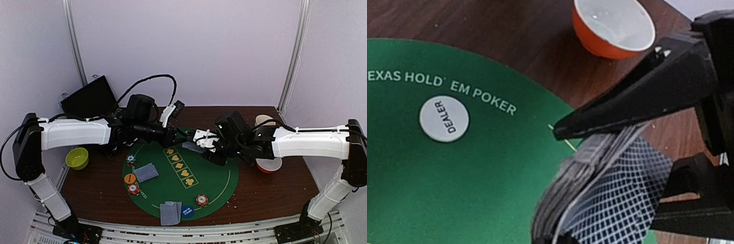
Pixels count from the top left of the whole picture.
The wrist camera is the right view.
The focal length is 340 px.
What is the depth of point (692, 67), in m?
0.118
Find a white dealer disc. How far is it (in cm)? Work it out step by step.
Position in the image: (443, 118)
Edges: (418, 119), (469, 119)
Apparent size = 469 - 418 = 51 px
Physical size ~ 4.8 cm
Distance = focal length * physical size / apparent size = 340 * 4.8 / 51 = 32.0 cm
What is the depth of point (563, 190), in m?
0.105
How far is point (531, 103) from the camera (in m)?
0.359
